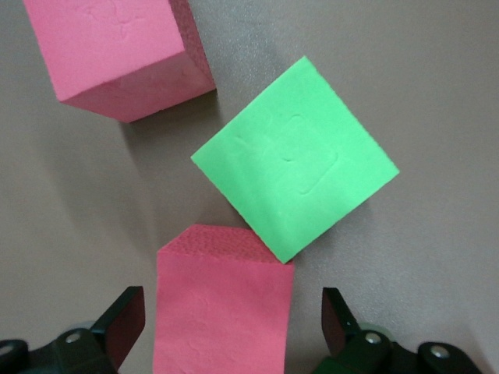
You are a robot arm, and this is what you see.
What's the camera's distance to the red foam cube at column 222, row 312 (centimeters)? Answer in JSON.
=> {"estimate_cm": 13.1}
Is the green foam cube at column 295, row 175 positioned less than 10 centimetres from the arm's fingertips? Answer in JSON.
=> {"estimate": true}
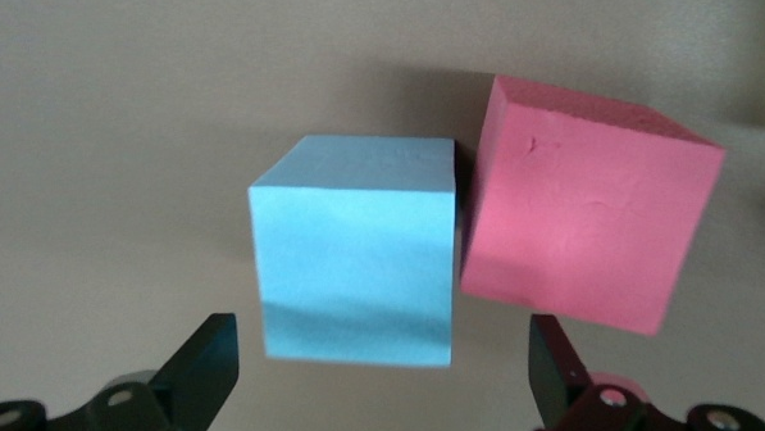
What's the camera's distance to the light blue block at column 358, row 249 (centimeters)? Answer in JSON.
=> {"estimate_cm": 14.8}
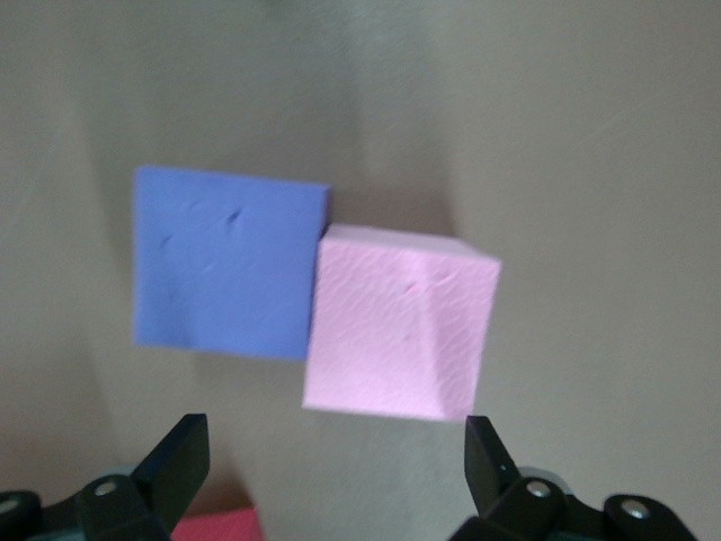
What's the camera's distance to the pink cube at column 399, row 324 (centimeters)? Answer in JSON.
=> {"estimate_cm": 14.9}
